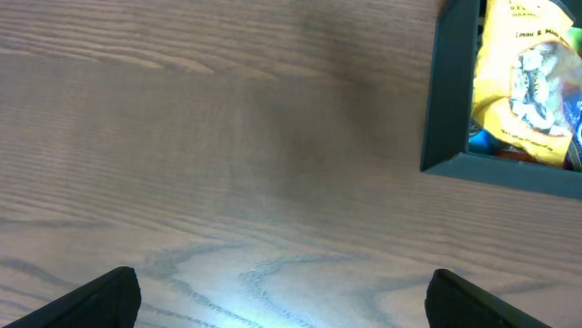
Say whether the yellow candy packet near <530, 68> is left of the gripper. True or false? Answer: False.
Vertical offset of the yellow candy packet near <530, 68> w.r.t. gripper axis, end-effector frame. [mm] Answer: Up by 38 mm.
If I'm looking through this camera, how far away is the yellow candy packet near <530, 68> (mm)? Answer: ~261 mm.
